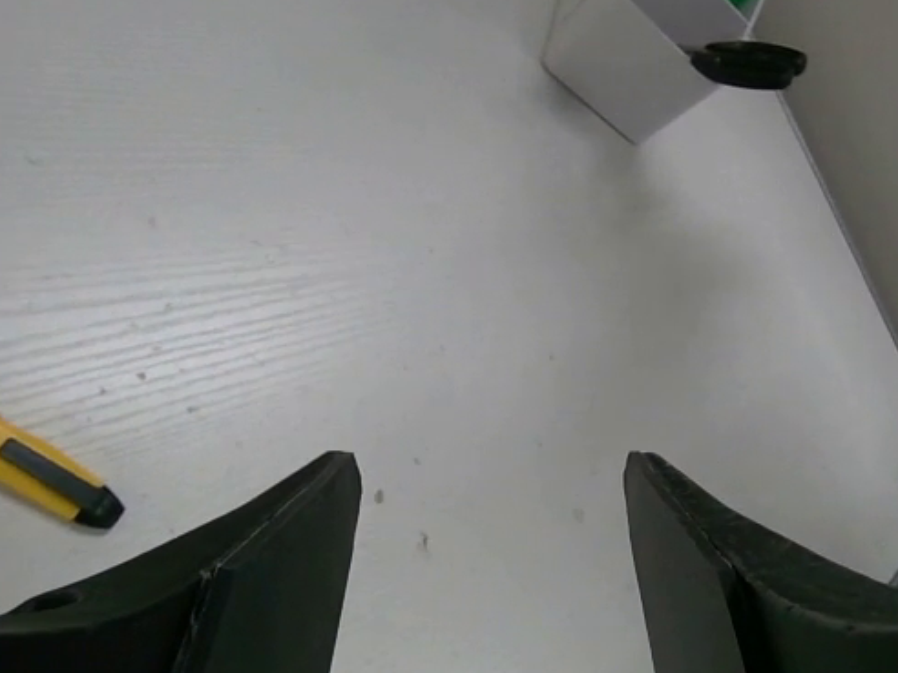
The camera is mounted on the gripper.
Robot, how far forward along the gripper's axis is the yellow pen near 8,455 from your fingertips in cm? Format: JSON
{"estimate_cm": 3.5}

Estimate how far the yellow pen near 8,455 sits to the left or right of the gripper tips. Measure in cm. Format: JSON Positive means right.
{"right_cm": -14.5}

